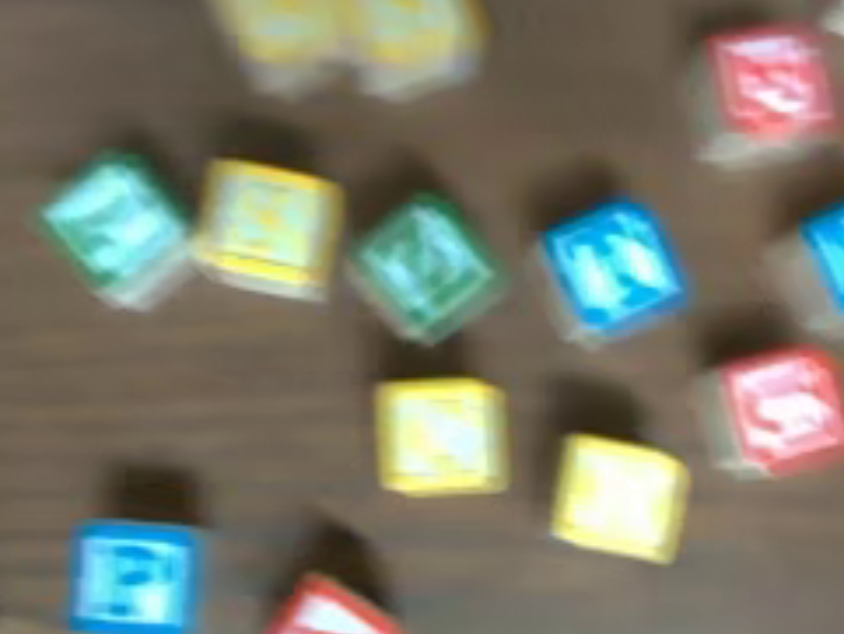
Input: Give me the width of the yellow block @ [443, 439], please. Give it in cm. Leave out the unit.
Output: 3.5
Input: How far apart, point to point, are the blue block @ [138, 562] and the yellow block @ [443, 439]? Give it in cm. Leave out the unit.
Output: 9.0
Input: Estimate the camera's range to the blue block @ [138, 562]. Give it in cm. Leave out the unit.
Output: 31.1
